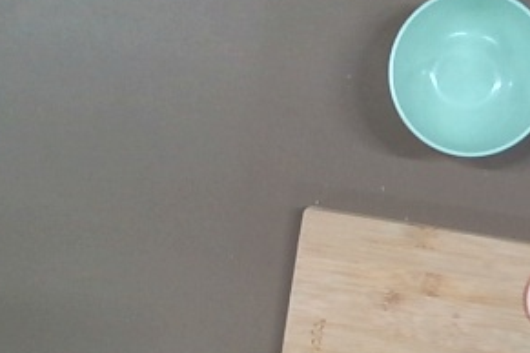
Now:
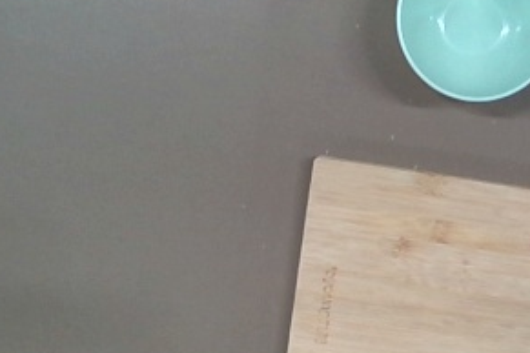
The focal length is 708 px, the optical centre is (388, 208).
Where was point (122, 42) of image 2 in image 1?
[111, 90]
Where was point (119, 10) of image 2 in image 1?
[108, 57]
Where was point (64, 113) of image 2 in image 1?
[50, 160]
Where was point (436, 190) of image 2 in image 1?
[426, 242]
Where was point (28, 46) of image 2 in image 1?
[15, 92]
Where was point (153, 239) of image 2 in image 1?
[139, 288]
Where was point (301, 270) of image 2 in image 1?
[289, 322]
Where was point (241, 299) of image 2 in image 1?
[227, 350]
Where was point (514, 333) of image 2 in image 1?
out of view
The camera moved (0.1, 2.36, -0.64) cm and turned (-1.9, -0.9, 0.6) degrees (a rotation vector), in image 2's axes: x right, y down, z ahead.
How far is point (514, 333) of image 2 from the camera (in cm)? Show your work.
In image 1: out of view, so can't triangulate
Depth by eye ≈ 58.7 cm
